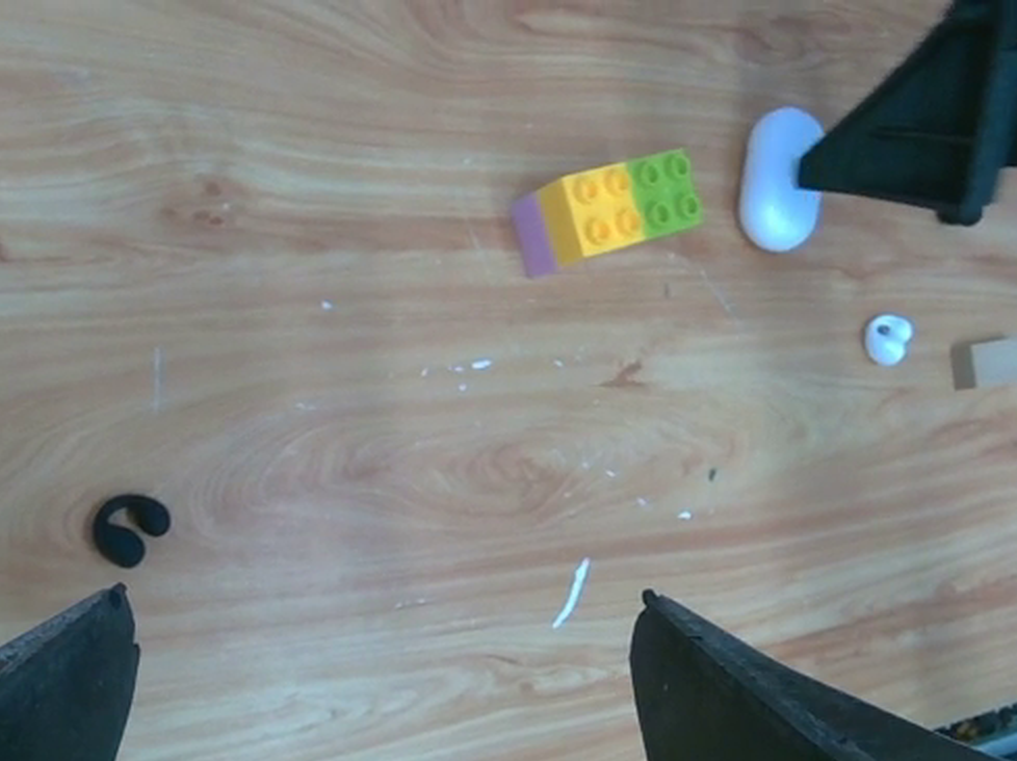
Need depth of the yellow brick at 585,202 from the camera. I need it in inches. 13.5 in.
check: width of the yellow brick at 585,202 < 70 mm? Yep.
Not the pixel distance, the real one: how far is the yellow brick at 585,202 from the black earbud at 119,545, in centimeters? 21.5 cm.
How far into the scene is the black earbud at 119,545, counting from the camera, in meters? 0.306 m.
